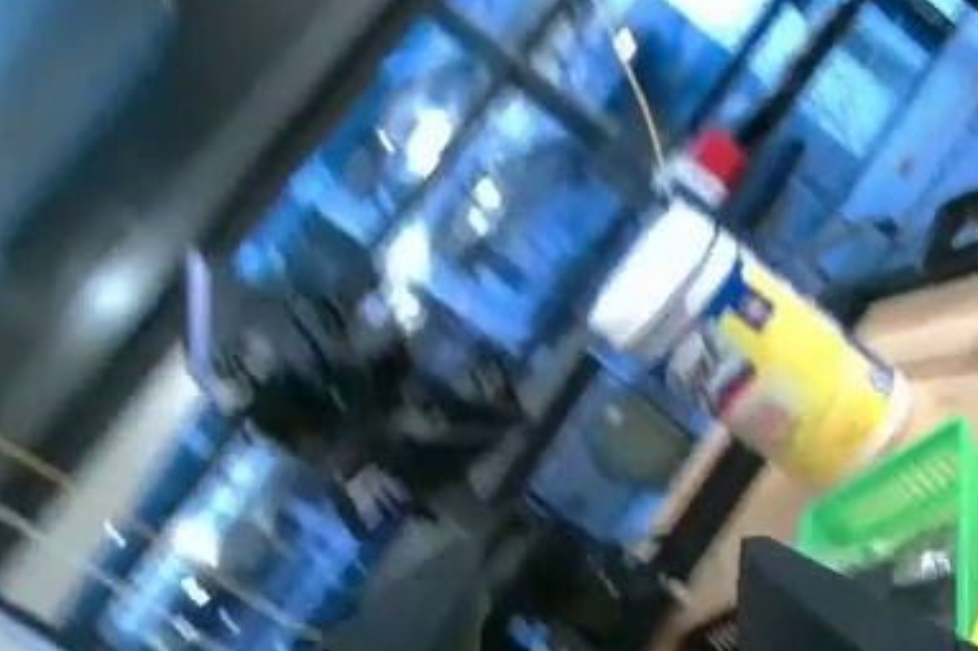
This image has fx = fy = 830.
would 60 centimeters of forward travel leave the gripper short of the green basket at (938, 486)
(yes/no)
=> No.
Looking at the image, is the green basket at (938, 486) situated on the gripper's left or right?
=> The green basket at (938, 486)? right.
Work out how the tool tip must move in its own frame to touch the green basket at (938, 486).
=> The gripper should go 19.5 centimeters to the right, 12.3 centimeters down and 29.4 centimeters forward.
